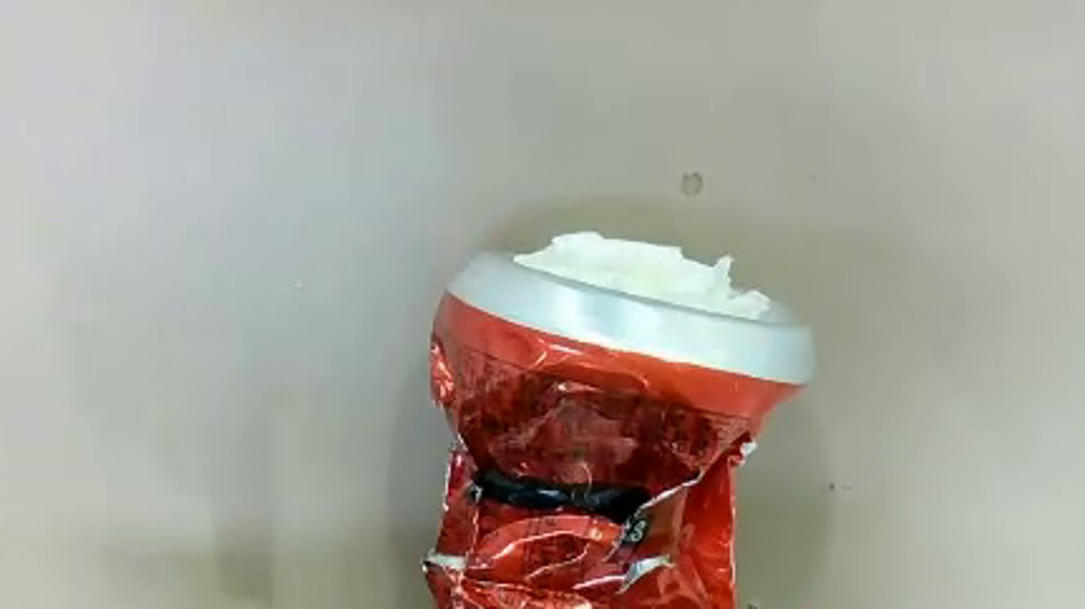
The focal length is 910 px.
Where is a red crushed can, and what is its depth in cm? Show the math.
Pixel: (587, 607)
Opposite edges: (430, 596), (734, 606)
Apparent span = sqrt((734 - 430)^2 + (606 - 596)^2) = 304 px
Real span: about 4.4 cm
Distance = focal length * real span / apparent span = 910 * 4.4 / 304 = 13.2 cm
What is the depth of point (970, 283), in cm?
14.7
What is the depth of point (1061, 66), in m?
0.13
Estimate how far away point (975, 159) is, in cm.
14.0
